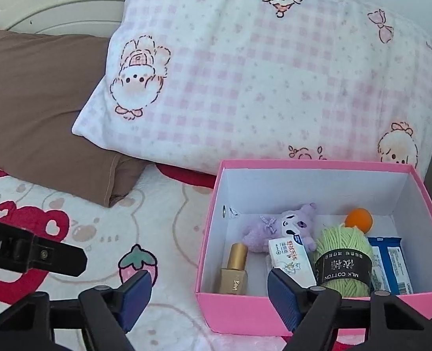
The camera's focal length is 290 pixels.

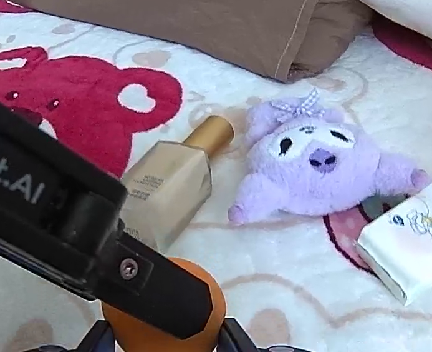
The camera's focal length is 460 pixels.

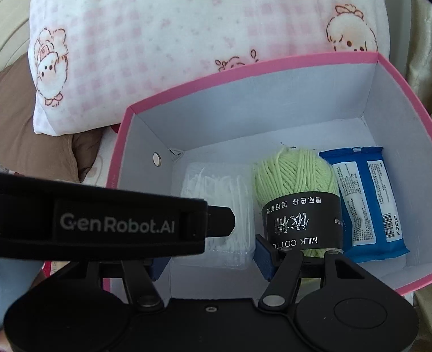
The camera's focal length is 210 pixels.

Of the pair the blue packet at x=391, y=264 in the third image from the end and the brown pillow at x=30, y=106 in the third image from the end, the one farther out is the brown pillow.
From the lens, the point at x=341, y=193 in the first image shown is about forty-two centimetres away.
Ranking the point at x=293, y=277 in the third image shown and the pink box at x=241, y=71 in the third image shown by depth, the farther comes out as the pink box at x=241, y=71 in the third image shown.
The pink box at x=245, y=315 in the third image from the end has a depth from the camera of twenty-eight centimetres.
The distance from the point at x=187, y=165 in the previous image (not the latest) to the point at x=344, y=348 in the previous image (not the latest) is thirteen centimetres.
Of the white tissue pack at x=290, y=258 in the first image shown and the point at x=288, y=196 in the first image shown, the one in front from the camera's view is the white tissue pack at x=290, y=258 in the first image shown.
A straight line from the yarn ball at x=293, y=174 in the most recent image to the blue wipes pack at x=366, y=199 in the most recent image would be nine centimetres long.
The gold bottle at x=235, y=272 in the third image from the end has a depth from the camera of thirty-five centimetres.
